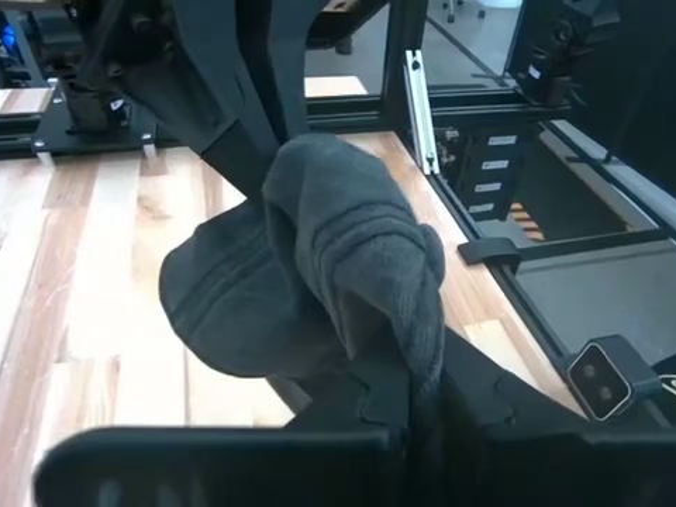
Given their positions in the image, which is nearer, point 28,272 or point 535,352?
point 535,352

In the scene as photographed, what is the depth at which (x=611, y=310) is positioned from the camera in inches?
58.99

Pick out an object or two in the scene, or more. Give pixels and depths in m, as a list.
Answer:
- crown cloth [340,254]: 0.103 m

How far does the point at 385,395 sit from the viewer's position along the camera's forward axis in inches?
2.61

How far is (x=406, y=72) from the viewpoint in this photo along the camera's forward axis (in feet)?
1.815

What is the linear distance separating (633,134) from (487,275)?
224.4 cm

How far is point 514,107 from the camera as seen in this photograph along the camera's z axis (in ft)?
2.159

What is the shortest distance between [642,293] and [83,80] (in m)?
1.863

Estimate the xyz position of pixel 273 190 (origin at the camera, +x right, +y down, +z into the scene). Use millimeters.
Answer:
(-17, -17, 127)

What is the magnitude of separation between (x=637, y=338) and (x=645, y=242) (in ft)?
1.894

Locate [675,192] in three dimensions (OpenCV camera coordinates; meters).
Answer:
(1.559, -0.284, 1.983)

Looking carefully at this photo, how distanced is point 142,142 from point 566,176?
212.7cm

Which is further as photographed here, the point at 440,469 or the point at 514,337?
the point at 514,337

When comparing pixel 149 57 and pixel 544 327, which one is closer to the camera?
pixel 149 57

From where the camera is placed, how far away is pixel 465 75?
3.007 metres

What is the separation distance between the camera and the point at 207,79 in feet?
0.434

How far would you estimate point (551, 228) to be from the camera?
1.840 m

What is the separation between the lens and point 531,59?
2.144ft
